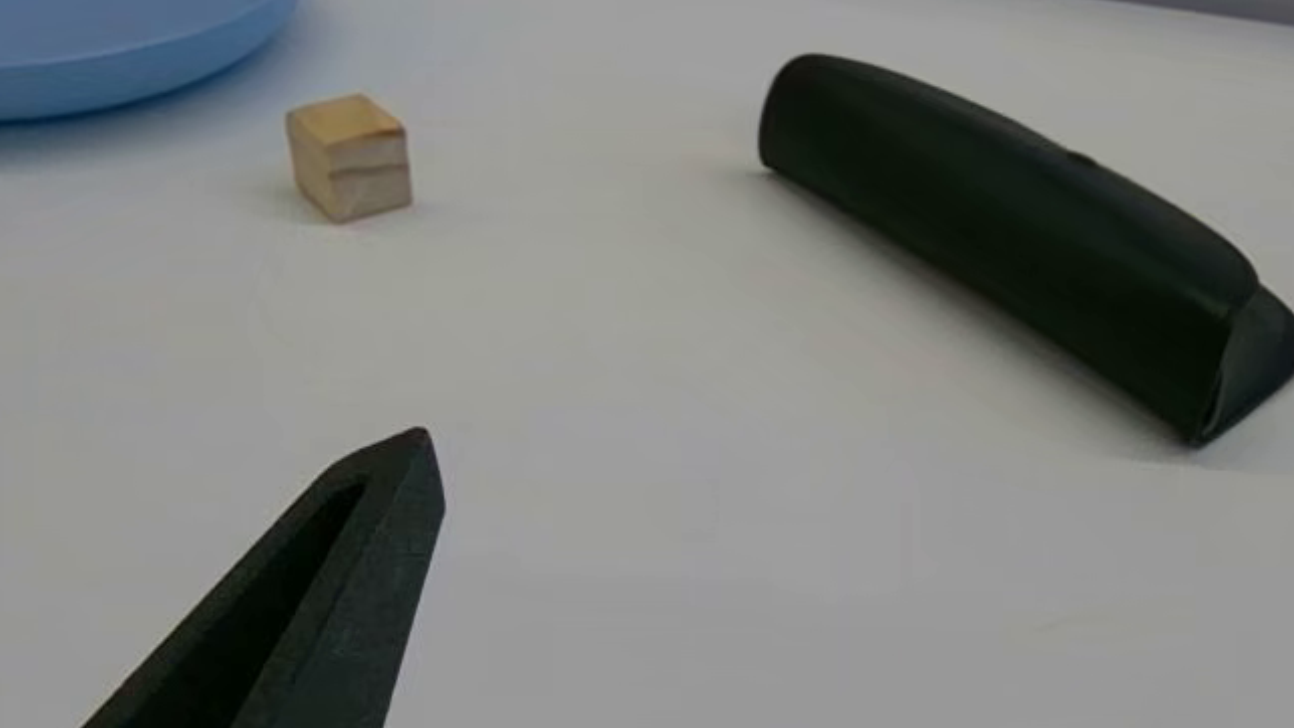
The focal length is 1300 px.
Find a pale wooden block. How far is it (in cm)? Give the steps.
Pixel: (350, 139)
Opposite edges: (337, 99), (364, 215)
Size in the image = √((364 − 337)² + (215 − 99)²) = 119 px
Physical size ≈ 3.4 cm
Distance = focal length × physical size / size in the image = 1300 × 3.4 / 119 = 37.1 cm
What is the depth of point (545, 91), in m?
0.469
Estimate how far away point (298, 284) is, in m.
0.353
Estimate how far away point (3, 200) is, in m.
0.374
